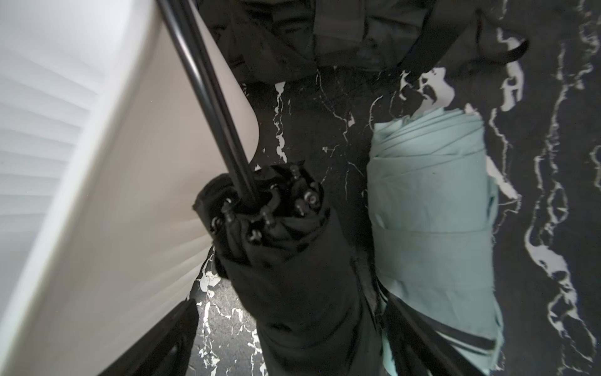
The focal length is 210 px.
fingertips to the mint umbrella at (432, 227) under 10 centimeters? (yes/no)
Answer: Yes
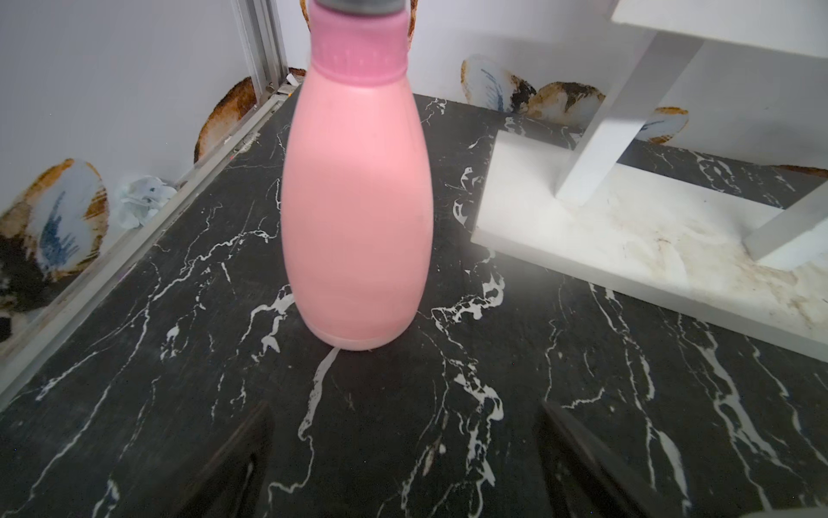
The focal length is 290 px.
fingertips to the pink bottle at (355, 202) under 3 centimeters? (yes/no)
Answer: No
